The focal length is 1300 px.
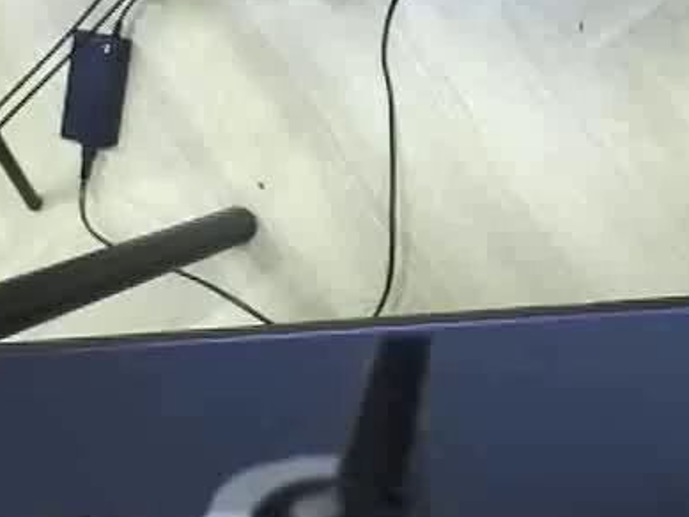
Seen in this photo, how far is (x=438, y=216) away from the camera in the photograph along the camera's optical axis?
55.70 inches

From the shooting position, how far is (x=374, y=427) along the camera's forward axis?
13.4 centimetres

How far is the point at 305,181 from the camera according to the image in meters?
1.459

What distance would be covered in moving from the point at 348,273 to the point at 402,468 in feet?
4.368

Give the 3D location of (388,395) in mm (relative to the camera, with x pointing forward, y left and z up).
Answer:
(140, -5, -15)

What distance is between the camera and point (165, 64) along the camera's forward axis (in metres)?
1.489

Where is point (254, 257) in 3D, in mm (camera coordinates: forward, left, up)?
(1491, 97, 1)

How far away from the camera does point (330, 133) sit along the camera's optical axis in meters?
1.442

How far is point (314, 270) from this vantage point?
147.1 centimetres

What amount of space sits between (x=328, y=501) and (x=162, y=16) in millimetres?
1406

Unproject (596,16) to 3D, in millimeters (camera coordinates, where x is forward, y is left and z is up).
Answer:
(1325, -261, 252)

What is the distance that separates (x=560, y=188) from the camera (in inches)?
53.77

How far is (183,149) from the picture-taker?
4.920 ft

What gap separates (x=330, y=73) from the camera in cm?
143.0
